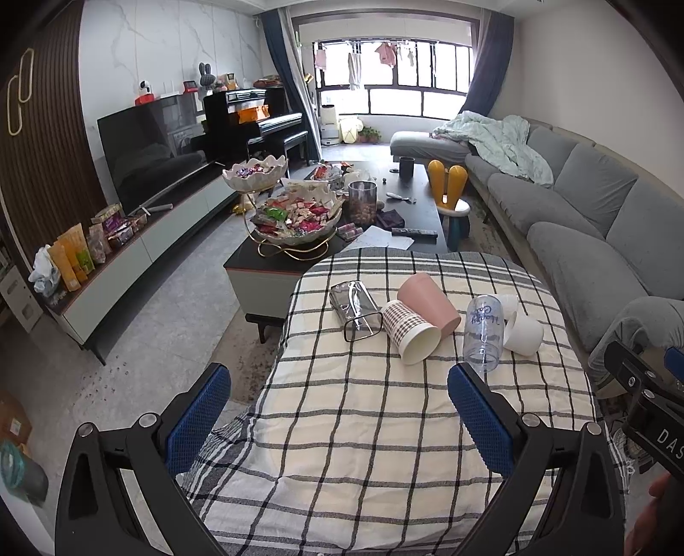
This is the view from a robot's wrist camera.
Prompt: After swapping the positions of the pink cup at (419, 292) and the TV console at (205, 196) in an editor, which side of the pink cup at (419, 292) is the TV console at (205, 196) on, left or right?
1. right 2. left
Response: 1

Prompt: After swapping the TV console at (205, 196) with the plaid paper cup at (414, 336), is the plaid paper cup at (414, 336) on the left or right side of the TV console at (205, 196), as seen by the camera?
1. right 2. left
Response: 2

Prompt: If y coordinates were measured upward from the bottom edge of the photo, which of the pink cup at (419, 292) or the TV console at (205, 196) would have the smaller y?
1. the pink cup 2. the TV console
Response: 1

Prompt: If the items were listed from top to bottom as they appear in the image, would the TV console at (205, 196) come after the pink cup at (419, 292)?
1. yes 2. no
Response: 2

